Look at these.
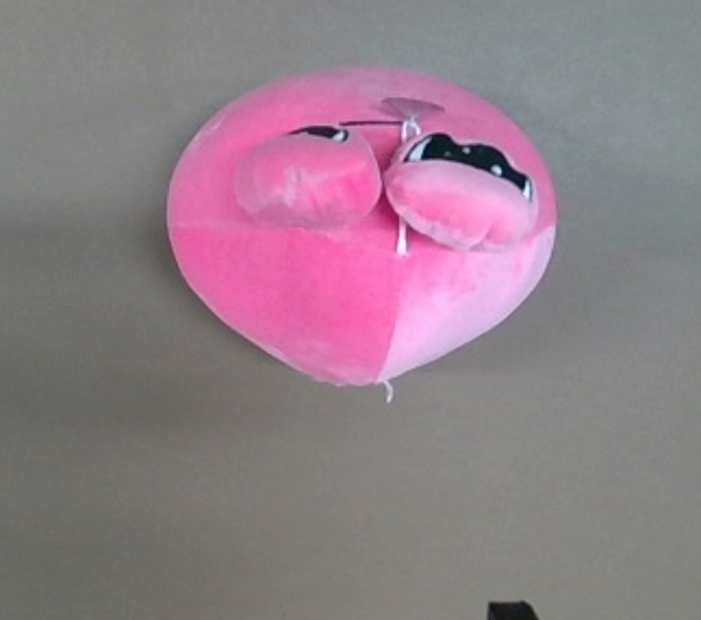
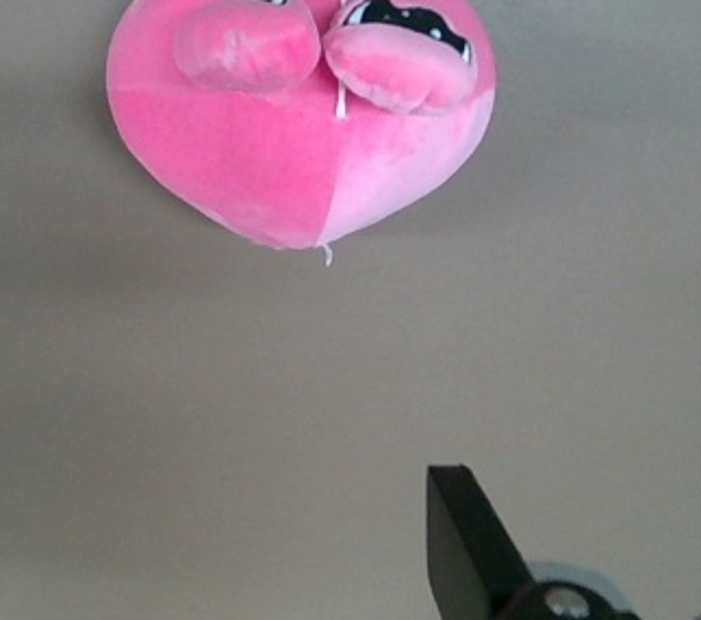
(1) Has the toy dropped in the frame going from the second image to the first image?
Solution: Yes.
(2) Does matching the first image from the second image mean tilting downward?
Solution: No.
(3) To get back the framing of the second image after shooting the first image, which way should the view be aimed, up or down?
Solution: Down.
